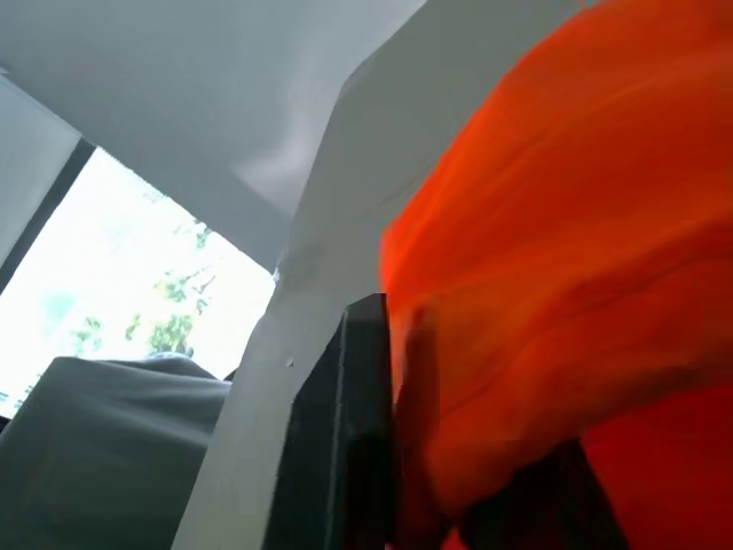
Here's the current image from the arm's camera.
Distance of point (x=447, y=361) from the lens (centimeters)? Roughly 7.0cm from the viewpoint.
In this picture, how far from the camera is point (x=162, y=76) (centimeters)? Looks like 83.8cm.
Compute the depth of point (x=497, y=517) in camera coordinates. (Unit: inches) The depth is 2.3in.
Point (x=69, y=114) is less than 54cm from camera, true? no
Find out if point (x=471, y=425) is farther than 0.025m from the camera yes
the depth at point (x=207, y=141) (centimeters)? Maybe 91.4cm.
